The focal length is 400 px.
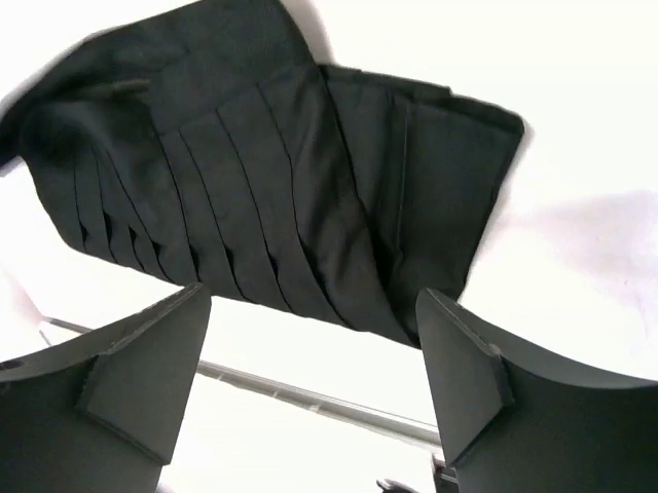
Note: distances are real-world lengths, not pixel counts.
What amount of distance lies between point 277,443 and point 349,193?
1.255 ft

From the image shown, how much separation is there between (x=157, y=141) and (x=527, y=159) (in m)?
0.25

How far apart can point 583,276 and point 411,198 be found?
99 mm

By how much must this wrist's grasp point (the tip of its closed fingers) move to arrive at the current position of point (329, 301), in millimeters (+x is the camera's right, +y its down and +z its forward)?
(6, 16, 119)

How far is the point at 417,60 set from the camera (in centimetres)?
19.5

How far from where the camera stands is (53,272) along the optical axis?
0.60 m

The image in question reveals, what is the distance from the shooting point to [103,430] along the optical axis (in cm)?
8.1

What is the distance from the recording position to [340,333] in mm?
333

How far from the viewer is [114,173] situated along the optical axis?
1.053ft

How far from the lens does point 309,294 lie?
0.28 metres

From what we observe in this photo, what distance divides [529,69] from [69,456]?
0.21 m

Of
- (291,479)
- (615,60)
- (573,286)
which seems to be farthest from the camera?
(291,479)

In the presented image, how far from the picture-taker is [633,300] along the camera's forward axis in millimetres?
204

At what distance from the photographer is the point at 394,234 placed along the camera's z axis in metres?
0.24

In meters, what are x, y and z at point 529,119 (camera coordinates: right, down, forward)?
(0.093, -0.062, 0.185)

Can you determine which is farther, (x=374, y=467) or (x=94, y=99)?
(x=374, y=467)

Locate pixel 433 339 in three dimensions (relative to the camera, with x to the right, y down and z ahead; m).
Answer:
(0.034, 0.028, 0.131)

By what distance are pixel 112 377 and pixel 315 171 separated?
17.0cm

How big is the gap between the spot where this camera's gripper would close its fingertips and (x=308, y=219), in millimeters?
104

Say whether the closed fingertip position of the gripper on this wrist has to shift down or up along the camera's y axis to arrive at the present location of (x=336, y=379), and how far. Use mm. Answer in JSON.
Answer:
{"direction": "down", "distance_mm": 100}

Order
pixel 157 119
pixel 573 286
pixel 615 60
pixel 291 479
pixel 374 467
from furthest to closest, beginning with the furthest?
pixel 291 479 → pixel 374 467 → pixel 157 119 → pixel 573 286 → pixel 615 60

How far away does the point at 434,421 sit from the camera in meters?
0.33

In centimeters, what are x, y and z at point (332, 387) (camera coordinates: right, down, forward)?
(0.3, 12.8, 38.0)

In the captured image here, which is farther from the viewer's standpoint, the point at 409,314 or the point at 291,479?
the point at 291,479

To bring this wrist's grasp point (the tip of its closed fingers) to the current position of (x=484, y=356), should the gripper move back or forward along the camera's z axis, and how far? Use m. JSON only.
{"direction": "back", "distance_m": 0.061}

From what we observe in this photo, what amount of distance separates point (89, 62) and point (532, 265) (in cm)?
32.5

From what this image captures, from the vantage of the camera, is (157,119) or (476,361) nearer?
(476,361)
